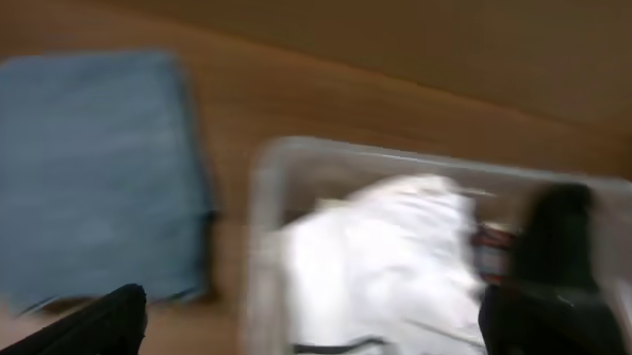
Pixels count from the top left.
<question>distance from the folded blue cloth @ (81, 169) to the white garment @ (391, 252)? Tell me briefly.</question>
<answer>Close to 27.0 centimetres.</answer>
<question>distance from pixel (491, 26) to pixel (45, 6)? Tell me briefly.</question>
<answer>Close to 50.5 centimetres.</answer>
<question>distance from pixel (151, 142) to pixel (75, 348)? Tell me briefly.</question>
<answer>Close to 28.2 centimetres.</answer>
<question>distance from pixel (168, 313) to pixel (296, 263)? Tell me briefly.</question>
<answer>Close to 14.2 centimetres.</answer>
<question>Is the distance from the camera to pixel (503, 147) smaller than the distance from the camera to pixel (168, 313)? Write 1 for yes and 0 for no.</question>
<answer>0</answer>
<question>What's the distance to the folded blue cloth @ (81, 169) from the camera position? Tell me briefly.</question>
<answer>Estimated at 29.5 centimetres.</answer>
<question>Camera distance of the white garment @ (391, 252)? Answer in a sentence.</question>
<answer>The white garment @ (391, 252) sits about 27.0 centimetres away.</answer>
